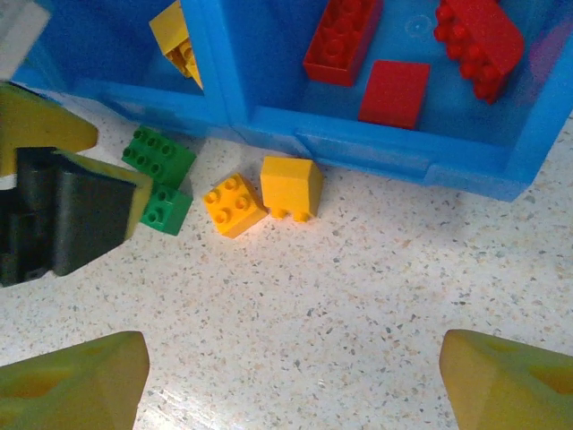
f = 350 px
Input: In an unmirrored copy of the camera image, which side of the green lego located at (x=154, y=154) would the orange lego located at (x=291, y=181) appear on: right or left?
Options: right | left
Output: right
Input: Sorting the orange lego located at (x=291, y=181) and the green lego located at (x=154, y=154) by pixel x in descending order, which comes first, the orange lego located at (x=291, y=181) or the green lego located at (x=154, y=154)?
Options: the orange lego | the green lego
Output: the orange lego
